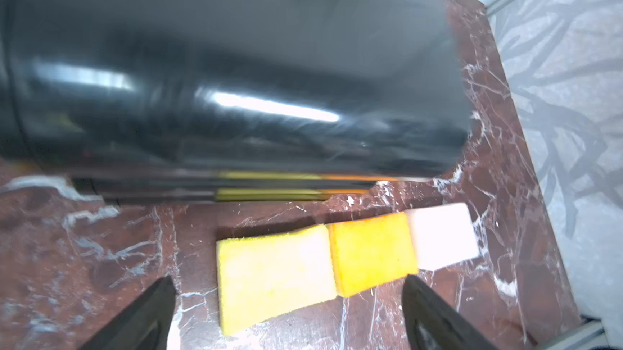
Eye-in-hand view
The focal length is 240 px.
1. distance gripper fingertips→the pale yellow sponge at (274, 269), in centimetres?
About 14.4 centimeters
